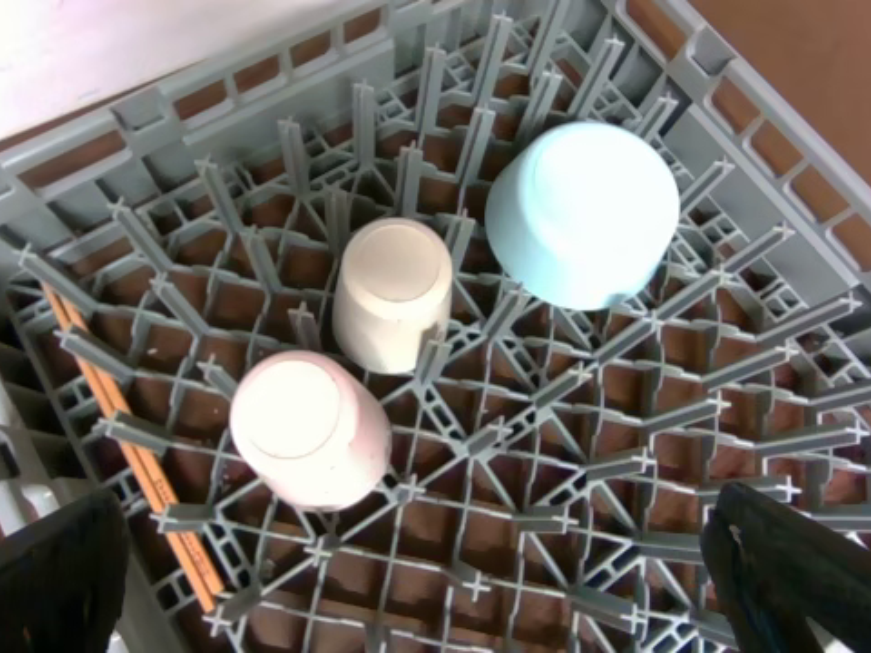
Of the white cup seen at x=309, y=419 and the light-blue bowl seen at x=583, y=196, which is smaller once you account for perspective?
the white cup
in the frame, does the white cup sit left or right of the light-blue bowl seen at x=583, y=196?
left
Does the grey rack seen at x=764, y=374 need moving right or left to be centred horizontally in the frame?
left
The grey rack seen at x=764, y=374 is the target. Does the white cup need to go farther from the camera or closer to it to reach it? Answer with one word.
farther
